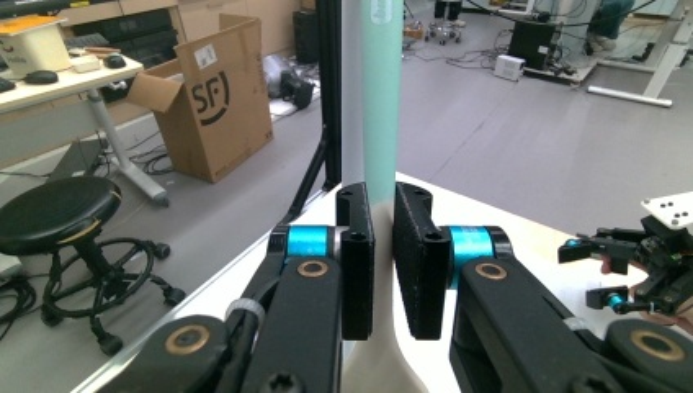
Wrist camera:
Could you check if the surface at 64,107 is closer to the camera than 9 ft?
Yes.

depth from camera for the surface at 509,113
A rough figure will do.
About 8 ft.

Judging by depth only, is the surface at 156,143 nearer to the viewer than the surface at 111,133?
No.

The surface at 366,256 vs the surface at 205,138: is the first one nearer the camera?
Yes.

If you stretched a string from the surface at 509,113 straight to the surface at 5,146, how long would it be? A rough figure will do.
About 9 ft.

